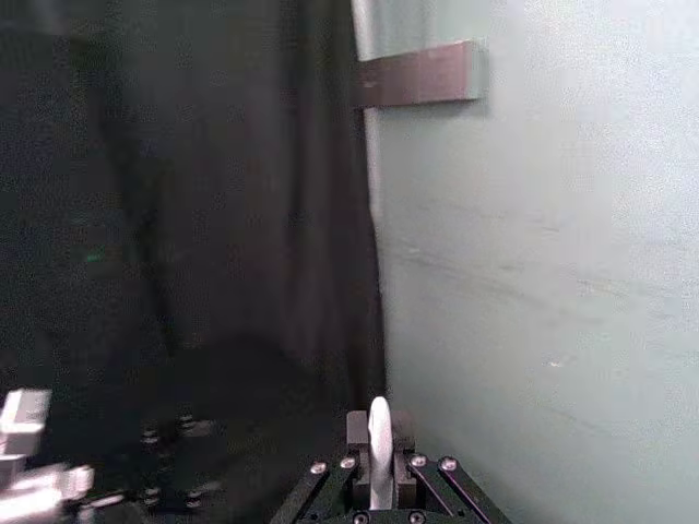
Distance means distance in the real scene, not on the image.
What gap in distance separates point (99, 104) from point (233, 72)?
23.5 cm

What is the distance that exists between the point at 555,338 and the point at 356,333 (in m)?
0.457

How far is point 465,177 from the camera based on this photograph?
770mm

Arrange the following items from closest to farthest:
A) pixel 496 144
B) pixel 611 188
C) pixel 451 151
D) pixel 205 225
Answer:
pixel 611 188 < pixel 496 144 < pixel 451 151 < pixel 205 225

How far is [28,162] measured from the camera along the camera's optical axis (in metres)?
0.696

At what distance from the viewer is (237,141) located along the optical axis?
0.842 metres

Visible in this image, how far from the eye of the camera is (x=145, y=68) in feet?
2.405

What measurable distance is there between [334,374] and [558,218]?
67.4 cm

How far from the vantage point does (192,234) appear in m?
0.867

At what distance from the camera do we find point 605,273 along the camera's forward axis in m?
0.632

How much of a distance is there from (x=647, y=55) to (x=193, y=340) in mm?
927

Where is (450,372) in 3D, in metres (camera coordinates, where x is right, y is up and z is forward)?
(0.223, -0.242, 0.945)

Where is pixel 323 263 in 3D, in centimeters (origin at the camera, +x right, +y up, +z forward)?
(-5.8, -0.2, 99.5)

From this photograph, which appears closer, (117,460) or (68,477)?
(68,477)

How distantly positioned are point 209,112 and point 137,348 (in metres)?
0.500

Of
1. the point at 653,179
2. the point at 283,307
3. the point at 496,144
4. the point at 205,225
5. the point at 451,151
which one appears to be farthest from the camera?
the point at 283,307

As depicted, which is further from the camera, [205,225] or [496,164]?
[205,225]

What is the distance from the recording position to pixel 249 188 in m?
0.885

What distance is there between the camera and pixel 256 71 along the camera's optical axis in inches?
31.99

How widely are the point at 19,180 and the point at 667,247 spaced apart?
97.9 centimetres

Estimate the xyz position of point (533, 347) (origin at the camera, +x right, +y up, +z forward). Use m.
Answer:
(0.329, -0.152, 0.763)

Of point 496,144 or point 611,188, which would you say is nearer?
point 611,188

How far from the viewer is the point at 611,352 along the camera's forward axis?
660 mm
